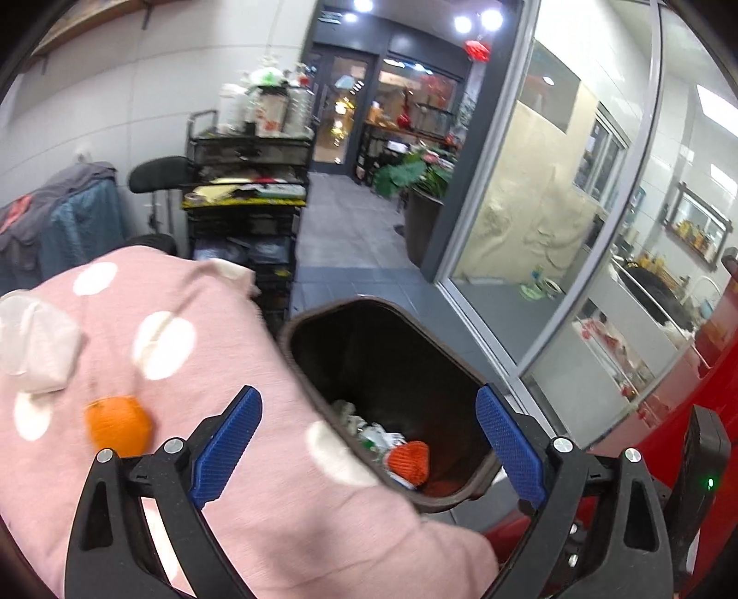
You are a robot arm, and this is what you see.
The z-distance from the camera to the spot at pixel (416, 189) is 193 cm.
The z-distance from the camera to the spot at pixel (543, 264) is 200 cm.
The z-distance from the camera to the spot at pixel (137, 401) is 16 cm.
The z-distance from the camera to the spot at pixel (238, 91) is 57 cm.
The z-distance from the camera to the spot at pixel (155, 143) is 78 cm.
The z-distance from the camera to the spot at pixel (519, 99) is 105 cm.
